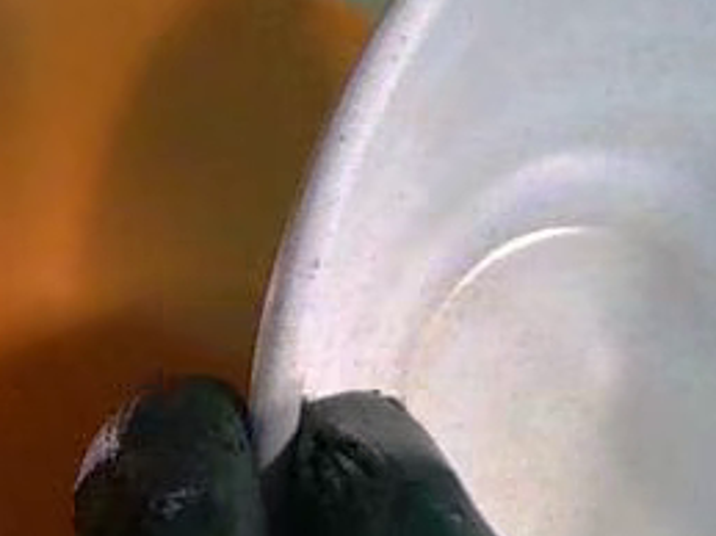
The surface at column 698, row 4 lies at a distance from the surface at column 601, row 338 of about 4cm.
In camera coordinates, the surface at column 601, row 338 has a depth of 16cm.
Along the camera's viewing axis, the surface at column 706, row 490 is 17cm out.
